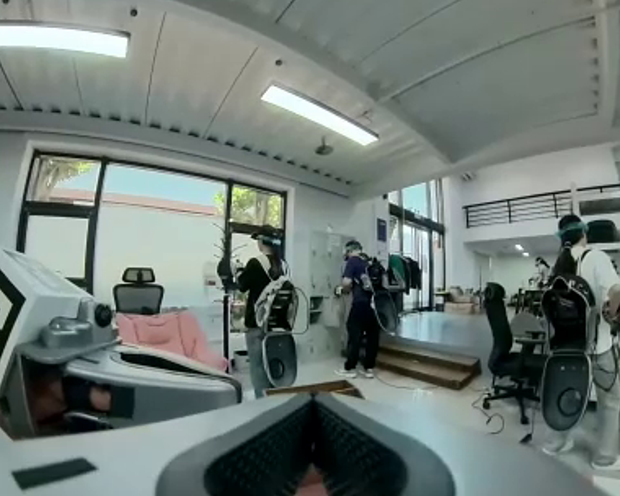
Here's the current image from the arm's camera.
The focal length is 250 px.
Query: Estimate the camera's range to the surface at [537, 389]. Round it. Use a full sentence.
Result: The range from the camera to the surface at [537, 389] is 149 cm.
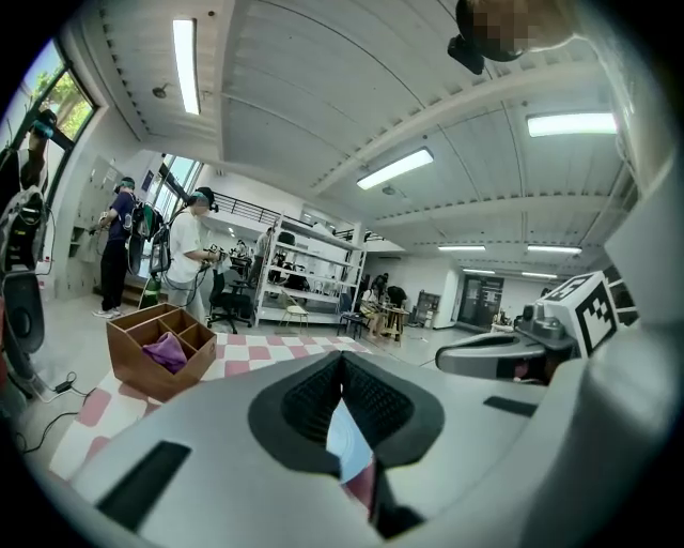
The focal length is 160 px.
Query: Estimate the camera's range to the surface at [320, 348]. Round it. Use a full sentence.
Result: The range from the camera to the surface at [320, 348] is 58 cm.
